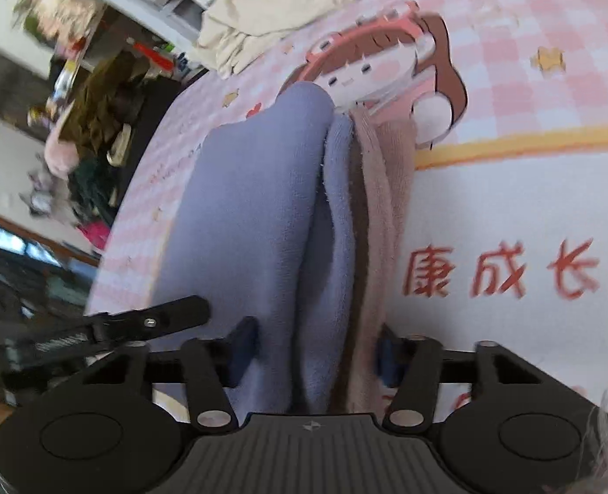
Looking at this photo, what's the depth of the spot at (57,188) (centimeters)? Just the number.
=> 193.7
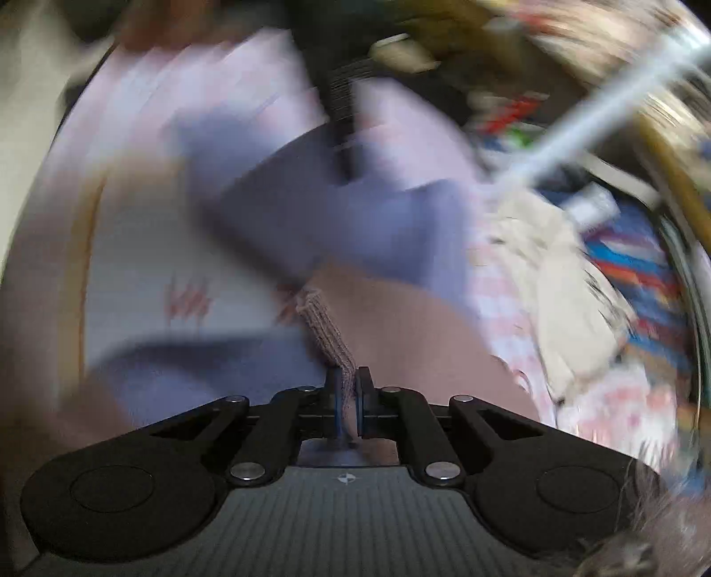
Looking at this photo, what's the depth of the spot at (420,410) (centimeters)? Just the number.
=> 8.3
